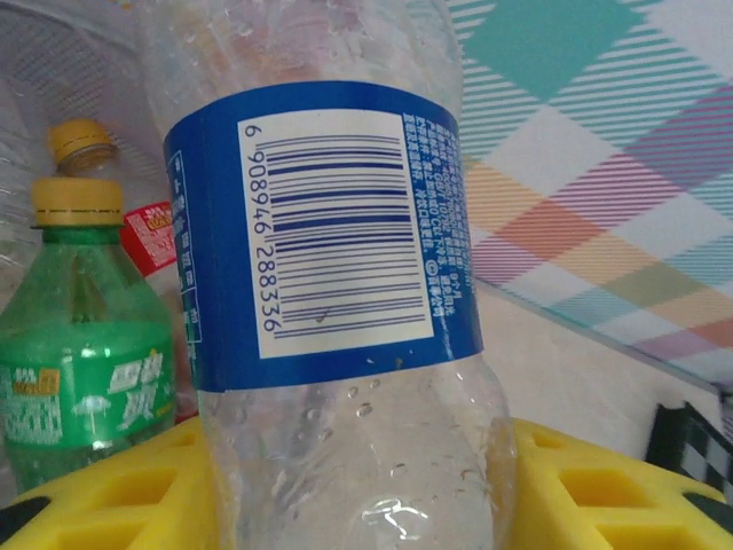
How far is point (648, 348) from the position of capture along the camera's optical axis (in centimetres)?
72.0

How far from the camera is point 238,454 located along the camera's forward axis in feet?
0.209

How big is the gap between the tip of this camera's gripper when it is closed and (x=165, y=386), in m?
0.116

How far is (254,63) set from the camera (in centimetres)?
6.7

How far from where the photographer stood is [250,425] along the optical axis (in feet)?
0.208

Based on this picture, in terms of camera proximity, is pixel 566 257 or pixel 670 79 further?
pixel 566 257

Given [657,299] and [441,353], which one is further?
[657,299]

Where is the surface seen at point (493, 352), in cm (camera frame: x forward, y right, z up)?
(58.5, 17.3, -9.9)

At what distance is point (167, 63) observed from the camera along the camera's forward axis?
0.244 ft

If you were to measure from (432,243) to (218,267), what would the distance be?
33mm

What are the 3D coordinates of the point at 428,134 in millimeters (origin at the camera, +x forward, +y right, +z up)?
(74, 11, 23)

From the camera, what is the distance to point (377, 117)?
0.222 ft

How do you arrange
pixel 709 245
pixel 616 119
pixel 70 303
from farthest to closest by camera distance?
pixel 709 245
pixel 616 119
pixel 70 303

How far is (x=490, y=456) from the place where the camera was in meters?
0.070

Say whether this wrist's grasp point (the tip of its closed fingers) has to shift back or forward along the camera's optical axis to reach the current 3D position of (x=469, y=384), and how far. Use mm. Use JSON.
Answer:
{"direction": "back", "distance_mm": 23}

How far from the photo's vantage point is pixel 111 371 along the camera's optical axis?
0.159 meters

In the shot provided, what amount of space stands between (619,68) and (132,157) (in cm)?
34.4

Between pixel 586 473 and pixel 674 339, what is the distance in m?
0.758

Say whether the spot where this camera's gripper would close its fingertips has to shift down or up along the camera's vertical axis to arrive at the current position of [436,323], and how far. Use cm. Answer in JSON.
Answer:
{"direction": "up", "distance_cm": 2.8}

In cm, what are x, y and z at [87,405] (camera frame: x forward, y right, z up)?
(15.5, -9.5, -4.5)

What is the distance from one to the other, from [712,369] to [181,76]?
92.4 centimetres

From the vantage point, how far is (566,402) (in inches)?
23.90

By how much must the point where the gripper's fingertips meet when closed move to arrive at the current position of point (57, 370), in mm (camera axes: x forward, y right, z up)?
(59, -104, 3)

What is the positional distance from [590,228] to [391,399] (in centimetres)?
51.0

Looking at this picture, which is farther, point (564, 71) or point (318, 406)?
point (564, 71)

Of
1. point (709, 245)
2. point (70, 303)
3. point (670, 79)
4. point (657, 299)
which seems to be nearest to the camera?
point (70, 303)

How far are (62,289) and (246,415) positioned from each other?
0.133m
